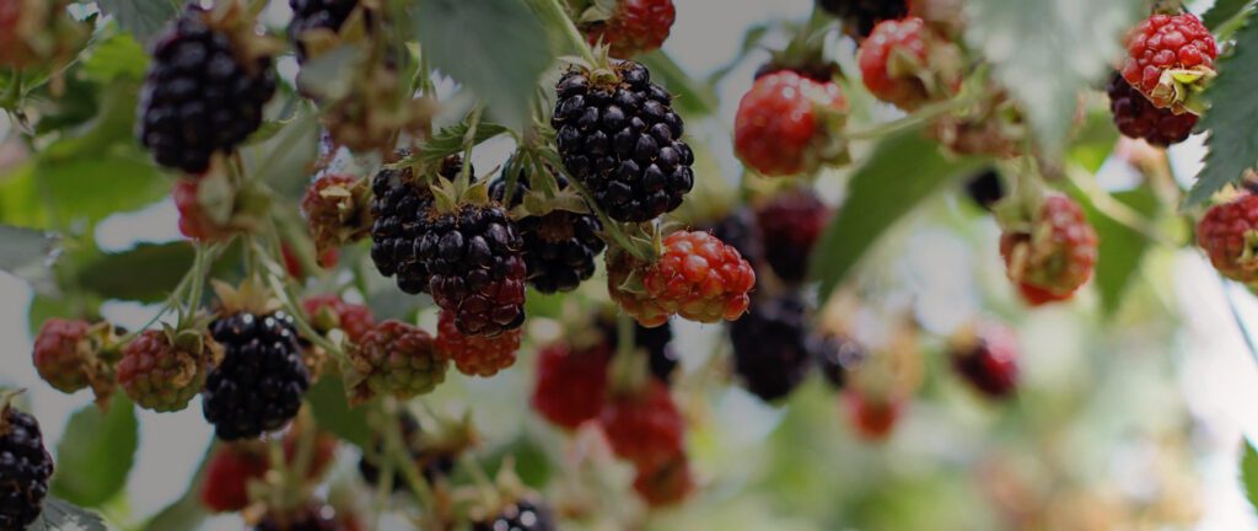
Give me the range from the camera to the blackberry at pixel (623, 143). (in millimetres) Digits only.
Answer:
300
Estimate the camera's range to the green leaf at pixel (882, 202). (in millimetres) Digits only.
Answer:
446
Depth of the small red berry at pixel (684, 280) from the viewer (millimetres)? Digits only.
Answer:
315
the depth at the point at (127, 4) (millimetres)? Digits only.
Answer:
312
